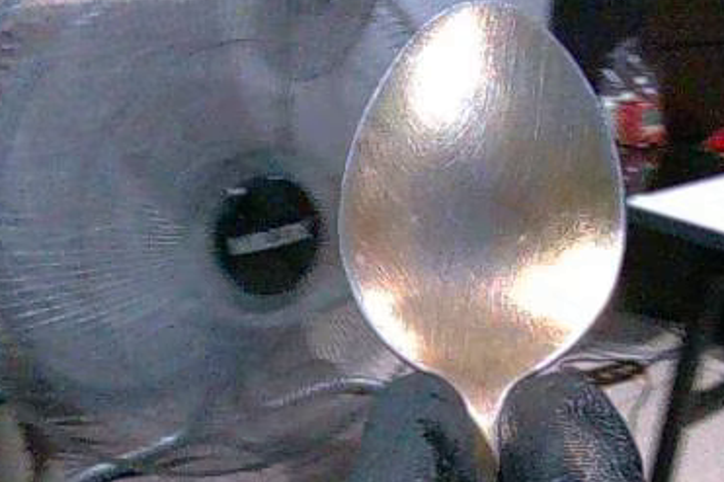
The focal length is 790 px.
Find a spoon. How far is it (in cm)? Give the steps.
Position in the image: (481, 205)
Opposite edges: (374, 329), (587, 85)
Apparent span = sqrt((587 - 374)**2 + (329 - 85)**2) = 324 px
Actual span ~ 4.7 cm
Distance = focal length * actual span / apparent span = 790 * 4.7 / 324 = 11.5 cm
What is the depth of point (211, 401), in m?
0.660
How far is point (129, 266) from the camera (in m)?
0.557
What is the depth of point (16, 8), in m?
0.493
